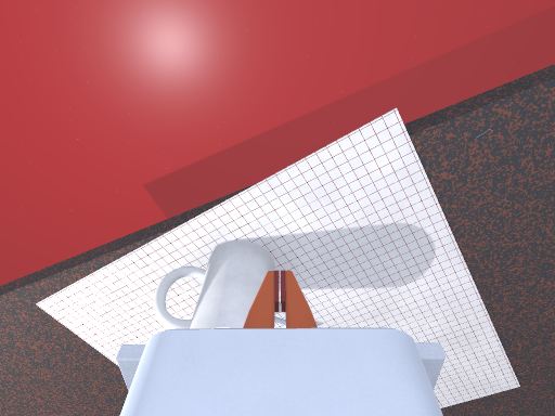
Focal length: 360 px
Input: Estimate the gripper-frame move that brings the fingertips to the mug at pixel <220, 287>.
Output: Travel 49 millimeters left, 105 millimeters down and 101 millimeters forward.
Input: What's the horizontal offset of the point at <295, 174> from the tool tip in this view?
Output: It comes to 15 millimeters right.
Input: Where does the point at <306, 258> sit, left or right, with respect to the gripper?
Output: The point at <306, 258>? right.
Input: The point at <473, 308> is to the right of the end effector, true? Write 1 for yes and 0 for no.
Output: 1
